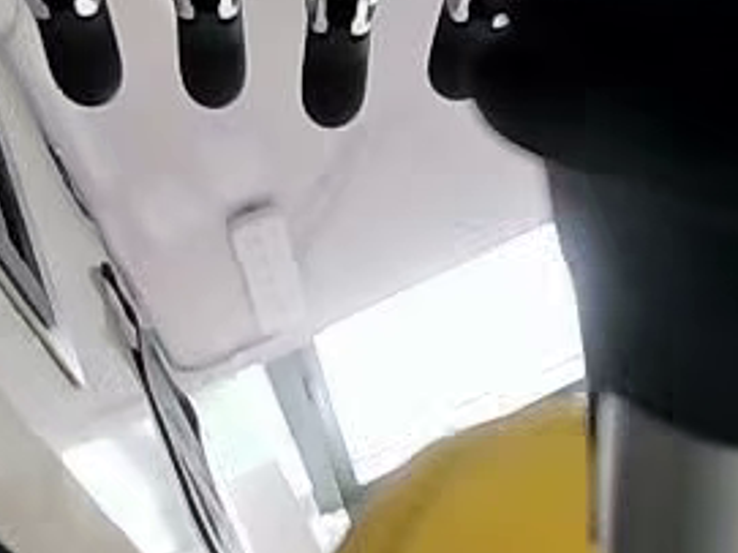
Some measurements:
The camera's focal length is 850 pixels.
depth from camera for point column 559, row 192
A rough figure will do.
about 6 cm
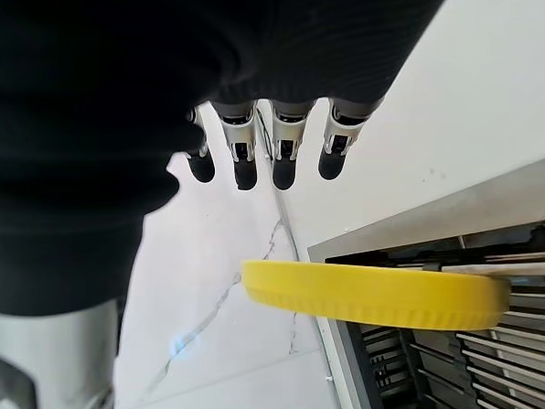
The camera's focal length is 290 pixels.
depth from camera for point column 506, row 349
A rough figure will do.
about 22 cm
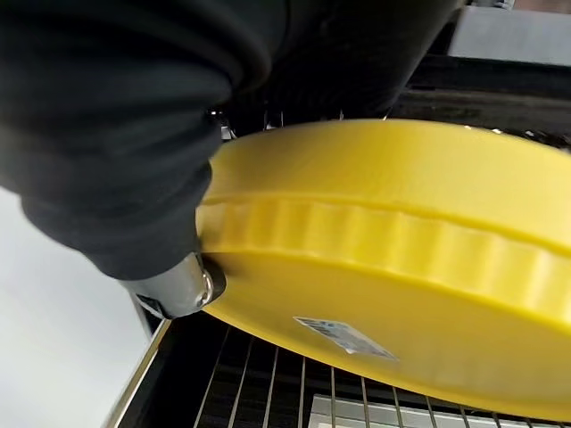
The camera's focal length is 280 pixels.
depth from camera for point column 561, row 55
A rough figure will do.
about 11 cm
